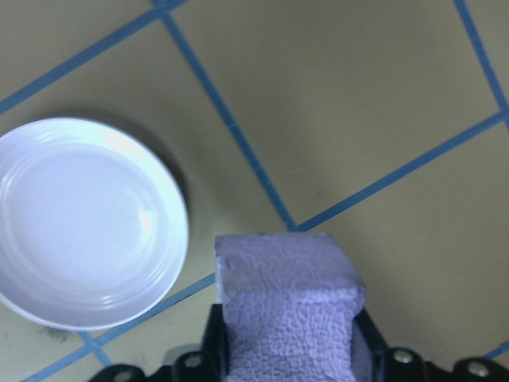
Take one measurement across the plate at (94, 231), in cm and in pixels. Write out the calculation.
True size ~ 19.3 cm
Edge pixels: (94, 122), (94, 329)
Size in pixels = 329 - 122 = 207 px
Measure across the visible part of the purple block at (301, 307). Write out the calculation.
True size ~ 5.2 cm
Edge pixels: (223, 307), (361, 307)
Size in pixels = 361 - 223 = 138 px
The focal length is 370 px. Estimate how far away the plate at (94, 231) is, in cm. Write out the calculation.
Depth = focal length * true size / size in pixels = 370 * 19.3 / 207 = 34.5 cm
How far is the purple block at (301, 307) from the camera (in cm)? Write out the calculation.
Depth = focal length * true size / size in pixels = 370 * 5.2 / 138 = 13.9 cm
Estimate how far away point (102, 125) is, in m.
0.317
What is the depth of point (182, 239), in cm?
34.2
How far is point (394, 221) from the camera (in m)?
0.374
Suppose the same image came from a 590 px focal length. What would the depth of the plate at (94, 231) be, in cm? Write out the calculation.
Depth = focal length * true size / size in pixels = 590 * 19.3 / 207 = 55.0 cm
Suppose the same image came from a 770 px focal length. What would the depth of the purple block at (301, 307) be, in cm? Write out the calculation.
Depth = focal length * true size / size in pixels = 770 * 5.2 / 138 = 29.0 cm
